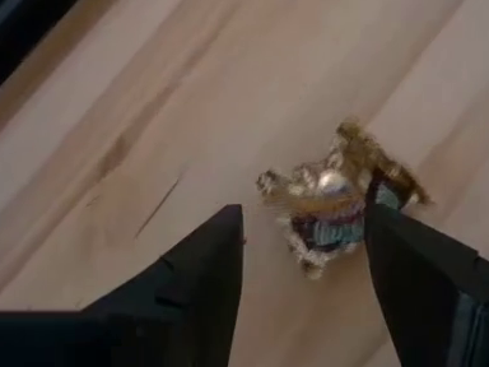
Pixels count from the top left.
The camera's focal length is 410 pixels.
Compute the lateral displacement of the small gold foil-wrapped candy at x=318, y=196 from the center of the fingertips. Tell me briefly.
Looks like 0.3 inches right.
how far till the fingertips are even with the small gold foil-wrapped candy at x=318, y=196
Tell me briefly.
That'd be 0.8 inches.
